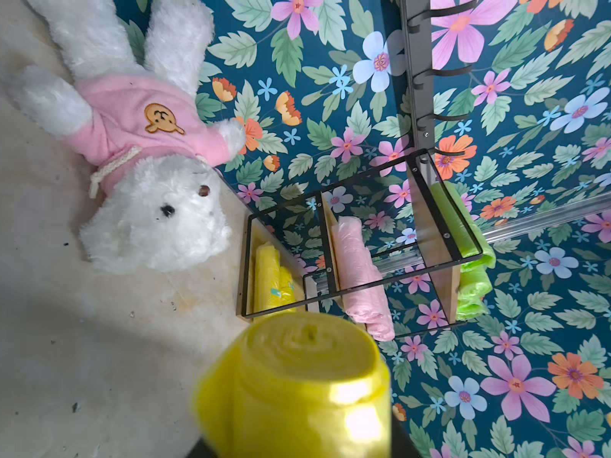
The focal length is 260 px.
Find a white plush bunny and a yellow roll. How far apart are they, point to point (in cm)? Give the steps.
White plush bunny: at (125, 118), depth ≈ 25.2 cm
Yellow roll: at (257, 404), depth ≈ 6.2 cm
Offset across the image ≈ 22.0 cm
Depth offset = 25.2 - 6.2 = 19.0 cm
Total distance = √(offset across the image² + depth offset²) = √(22.0² + 19.0²) = 29.1 cm
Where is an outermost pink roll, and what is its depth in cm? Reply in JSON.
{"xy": [366, 304], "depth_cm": 37.9}
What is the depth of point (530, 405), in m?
0.61
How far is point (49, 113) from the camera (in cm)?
21.0
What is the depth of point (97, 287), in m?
0.24
